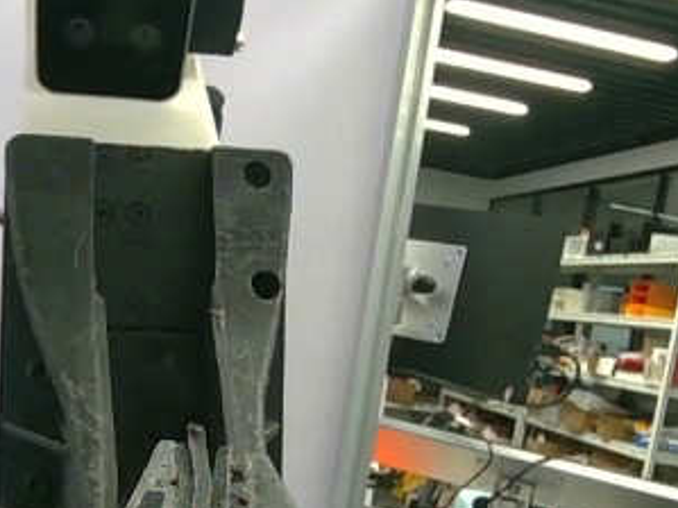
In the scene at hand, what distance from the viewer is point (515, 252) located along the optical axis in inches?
40.49

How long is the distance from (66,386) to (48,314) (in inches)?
0.84

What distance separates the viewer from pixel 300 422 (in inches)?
34.49

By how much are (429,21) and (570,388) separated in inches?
200.68

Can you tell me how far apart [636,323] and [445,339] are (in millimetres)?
4730

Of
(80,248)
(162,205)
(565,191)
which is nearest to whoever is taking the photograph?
(80,248)

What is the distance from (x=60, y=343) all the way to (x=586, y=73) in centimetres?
524.9

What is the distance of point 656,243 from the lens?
5.632m

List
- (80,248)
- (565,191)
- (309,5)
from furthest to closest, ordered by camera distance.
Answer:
(565,191) → (309,5) → (80,248)

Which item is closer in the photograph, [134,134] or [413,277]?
[134,134]

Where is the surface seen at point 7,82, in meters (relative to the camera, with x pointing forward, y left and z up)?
(0.797, 0.299, 0.155)

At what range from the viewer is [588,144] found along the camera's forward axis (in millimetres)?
6130

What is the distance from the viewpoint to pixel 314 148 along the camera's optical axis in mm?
882

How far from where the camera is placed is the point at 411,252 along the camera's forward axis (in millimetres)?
1045

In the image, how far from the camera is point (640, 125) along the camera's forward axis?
19.358ft

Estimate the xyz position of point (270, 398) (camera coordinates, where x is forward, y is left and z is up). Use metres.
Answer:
(0.224, 0.017, -0.037)

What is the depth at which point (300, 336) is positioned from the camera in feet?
2.874

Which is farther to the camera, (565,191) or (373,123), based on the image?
(565,191)

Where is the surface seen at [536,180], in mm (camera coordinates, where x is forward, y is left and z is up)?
(6440, -1343, 489)

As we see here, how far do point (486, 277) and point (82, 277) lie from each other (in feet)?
2.800

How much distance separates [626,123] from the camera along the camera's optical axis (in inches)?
231.67

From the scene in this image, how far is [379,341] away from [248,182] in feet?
2.178
